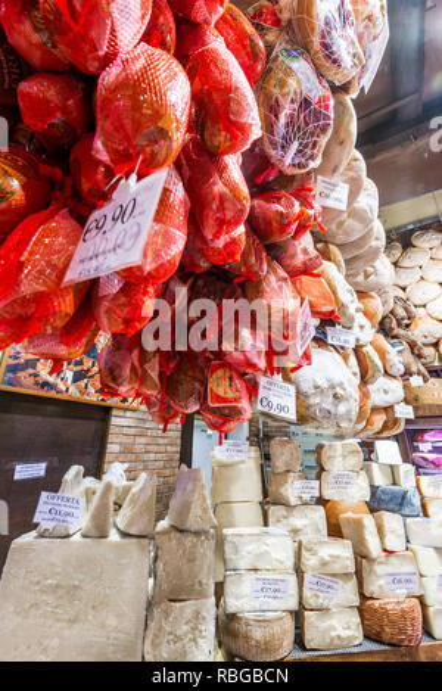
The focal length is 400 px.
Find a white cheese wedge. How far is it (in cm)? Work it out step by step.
Location: (260, 591)
Endpoints: (224, 591), (296, 591)
Apparent size = 296 - 224 = 72 px
True size: about 19.4 cm
Depth = focal length * true size / apparent size = 400 * 19.4 / 72 = 107.8 cm
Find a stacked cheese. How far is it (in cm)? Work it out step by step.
Location: (184, 578)
Endpoints: (179, 659), (193, 469)
Apparent size = sqrt((193 - 179)^2 + (659 - 469)^2) = 191 px
True size: about 41.0 cm
Depth = focal length * true size / apparent size = 400 * 41.0 / 191 = 85.9 cm
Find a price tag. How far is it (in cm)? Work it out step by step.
Location: (117, 230)
Endpoints: (65, 285), (165, 170)
Apparent size = sqrt((165 - 65)^2 + (285 - 170)^2) = 152 px
True size: about 16.8 cm
Depth = focal length * true size / apparent size = 400 * 16.8 / 152 = 44.2 cm
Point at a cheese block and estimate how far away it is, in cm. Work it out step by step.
Location: (183, 563)
Endpoints: (180, 531), (187, 598)
Apparent size = sqrt((187 - 180)^2 + (598 - 531)^2) = 67 px
True size: about 14.8 cm
Depth = focal length * true size / apparent size = 400 * 14.8 / 67 = 88.4 cm
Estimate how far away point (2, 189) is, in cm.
52.1
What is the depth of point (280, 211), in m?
0.753
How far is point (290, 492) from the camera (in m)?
1.321
